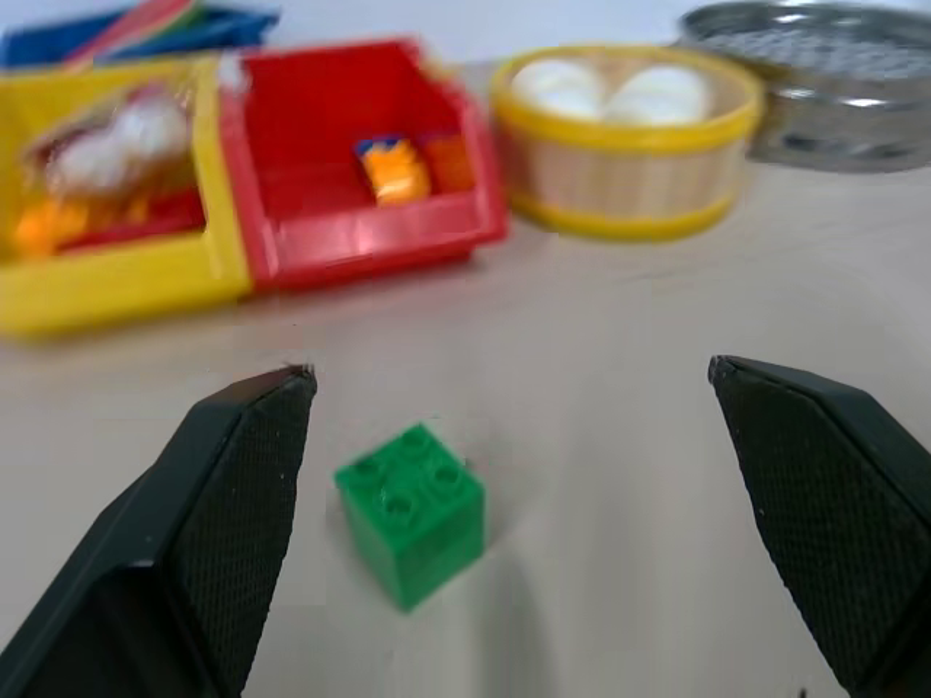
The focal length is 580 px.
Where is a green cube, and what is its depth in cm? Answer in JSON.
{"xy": [412, 500], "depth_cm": 15.7}
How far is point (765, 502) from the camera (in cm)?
8.5
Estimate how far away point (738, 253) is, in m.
0.336
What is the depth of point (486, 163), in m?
0.281
